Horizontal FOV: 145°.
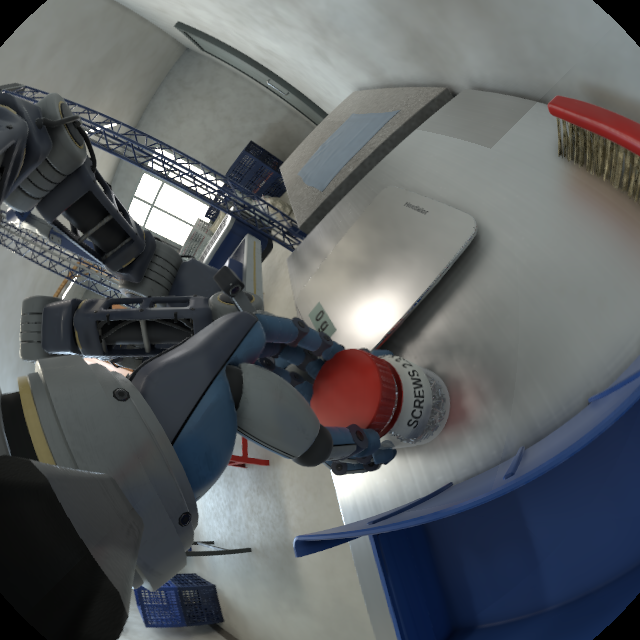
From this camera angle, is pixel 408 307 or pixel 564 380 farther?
pixel 408 307

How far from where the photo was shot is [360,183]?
394 mm

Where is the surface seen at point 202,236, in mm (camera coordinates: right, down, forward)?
(-1859, -1321, 3568)

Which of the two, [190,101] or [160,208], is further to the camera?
[160,208]

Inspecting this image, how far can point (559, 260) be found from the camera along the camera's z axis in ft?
0.45

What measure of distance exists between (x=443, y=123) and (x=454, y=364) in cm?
37.4

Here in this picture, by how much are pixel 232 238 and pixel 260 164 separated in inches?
117.53

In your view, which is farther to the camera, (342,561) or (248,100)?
(248,100)

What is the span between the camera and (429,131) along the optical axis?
0.997 ft

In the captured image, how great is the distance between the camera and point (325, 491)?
1.12m

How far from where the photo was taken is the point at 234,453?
1.90 m

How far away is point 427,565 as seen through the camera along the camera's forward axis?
4.42 inches

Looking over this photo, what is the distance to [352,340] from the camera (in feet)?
0.85

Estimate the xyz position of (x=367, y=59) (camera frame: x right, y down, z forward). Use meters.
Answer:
(0.128, -0.702, 0.414)

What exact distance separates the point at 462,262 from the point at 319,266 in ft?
0.66

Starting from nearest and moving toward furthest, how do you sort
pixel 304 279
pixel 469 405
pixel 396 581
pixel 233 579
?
pixel 396 581
pixel 469 405
pixel 304 279
pixel 233 579

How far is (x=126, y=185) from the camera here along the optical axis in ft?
10.47

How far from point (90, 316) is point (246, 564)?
2.21 meters

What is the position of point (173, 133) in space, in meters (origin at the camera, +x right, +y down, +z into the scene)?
(-2.399, -3.054, 2.861)

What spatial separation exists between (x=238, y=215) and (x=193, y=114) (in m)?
4.02

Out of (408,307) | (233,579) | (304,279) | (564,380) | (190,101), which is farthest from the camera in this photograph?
(190,101)

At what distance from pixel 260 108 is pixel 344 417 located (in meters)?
4.54

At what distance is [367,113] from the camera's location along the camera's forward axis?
0.50 metres
